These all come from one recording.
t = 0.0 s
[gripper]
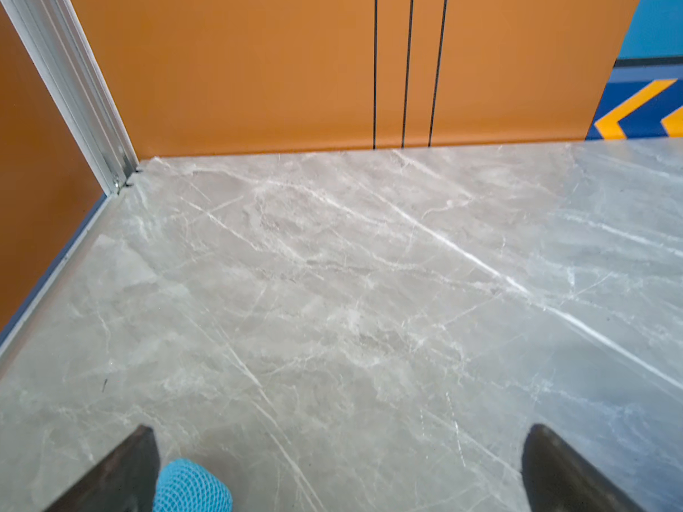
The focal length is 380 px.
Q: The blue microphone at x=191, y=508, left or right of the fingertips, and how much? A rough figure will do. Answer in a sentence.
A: Compared with the fingertips, the blue microphone at x=191, y=508 sits off to the side by 7 centimeters to the left.
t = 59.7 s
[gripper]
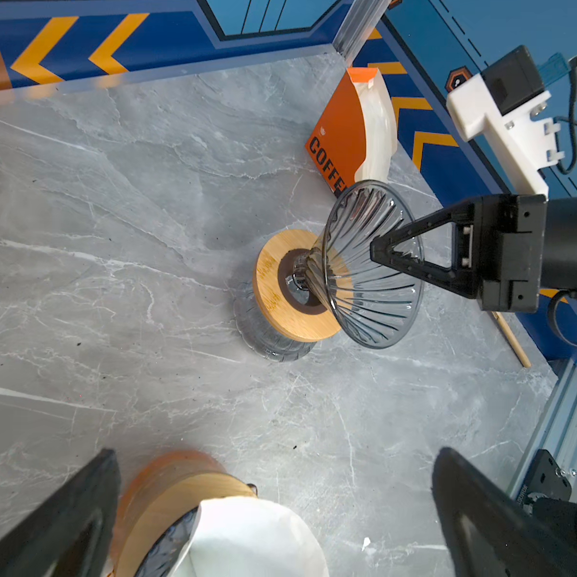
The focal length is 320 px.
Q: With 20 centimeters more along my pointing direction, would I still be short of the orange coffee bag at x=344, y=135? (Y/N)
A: Y
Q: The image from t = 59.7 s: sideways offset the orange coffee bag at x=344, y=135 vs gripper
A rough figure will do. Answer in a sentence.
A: Relative to the jaws, the side-to-side position of the orange coffee bag at x=344, y=135 is 9 centimeters to the right.
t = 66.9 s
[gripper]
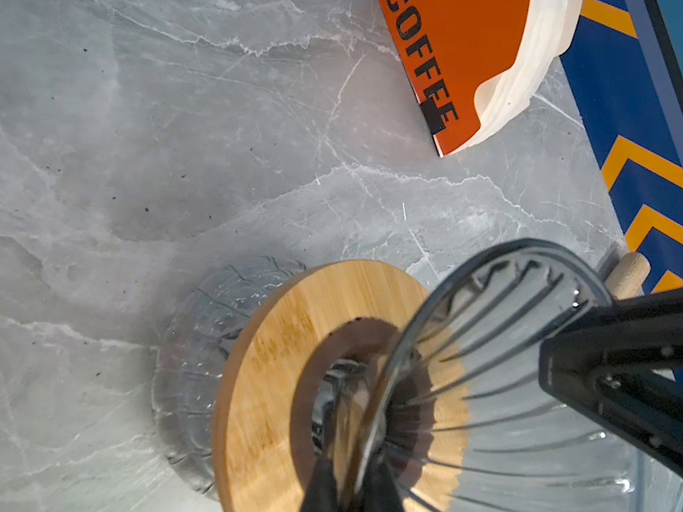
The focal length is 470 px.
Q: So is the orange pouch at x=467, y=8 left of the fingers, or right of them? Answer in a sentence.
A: To center on the orange pouch at x=467, y=8, the arm must translate right.
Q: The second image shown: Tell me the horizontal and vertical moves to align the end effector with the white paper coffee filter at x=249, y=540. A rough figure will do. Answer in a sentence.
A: The gripper is lined up with the white paper coffee filter at x=249, y=540 once it moves 2 centimeters to the left and 13 centimeters down.
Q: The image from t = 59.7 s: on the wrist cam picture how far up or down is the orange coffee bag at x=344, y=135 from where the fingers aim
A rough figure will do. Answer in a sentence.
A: In the gripper's frame, the orange coffee bag at x=344, y=135 sits relative to its pointing line, up or down, at 6 centimeters up.
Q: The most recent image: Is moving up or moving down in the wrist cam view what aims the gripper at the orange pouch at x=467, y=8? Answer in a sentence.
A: As shown by the wrist cam, the gripper reaches the orange pouch at x=467, y=8 in aim by moving up.
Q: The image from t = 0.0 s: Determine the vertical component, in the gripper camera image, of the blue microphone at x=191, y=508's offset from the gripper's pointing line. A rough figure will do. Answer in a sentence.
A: In the gripper frame, the vertical correction needed to align with the blue microphone at x=191, y=508 is 10 centimeters down.
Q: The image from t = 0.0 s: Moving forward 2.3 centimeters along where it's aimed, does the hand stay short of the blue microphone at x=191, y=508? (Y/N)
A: Y
